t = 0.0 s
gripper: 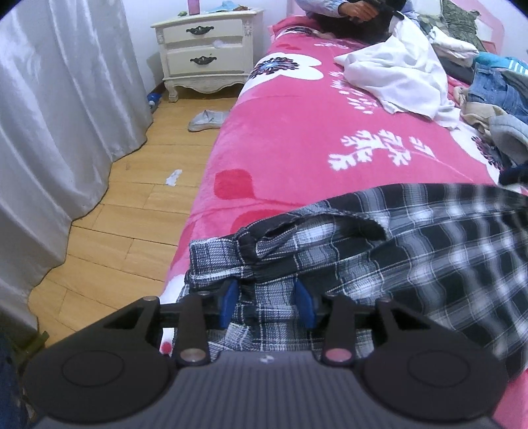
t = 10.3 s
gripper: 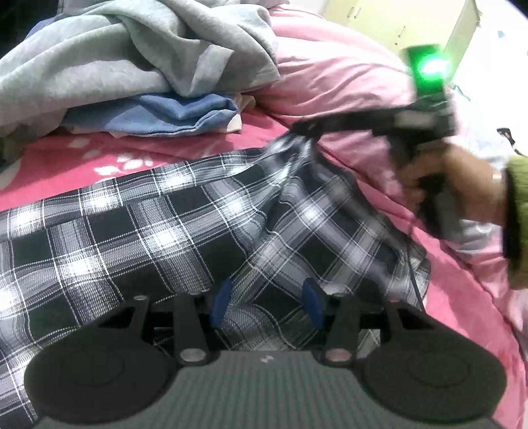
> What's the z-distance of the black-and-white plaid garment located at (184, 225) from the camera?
0.168 m
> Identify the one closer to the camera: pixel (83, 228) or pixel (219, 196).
Pixel (83, 228)
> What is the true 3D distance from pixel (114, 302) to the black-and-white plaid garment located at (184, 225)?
0.076 m
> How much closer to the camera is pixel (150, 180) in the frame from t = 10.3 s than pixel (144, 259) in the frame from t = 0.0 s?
0.563 m
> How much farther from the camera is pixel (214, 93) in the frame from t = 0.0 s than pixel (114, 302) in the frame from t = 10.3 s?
1.220 m
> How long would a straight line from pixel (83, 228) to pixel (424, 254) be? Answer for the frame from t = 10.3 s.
0.337 m
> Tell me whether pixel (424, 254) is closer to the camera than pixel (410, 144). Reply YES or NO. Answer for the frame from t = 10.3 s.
NO
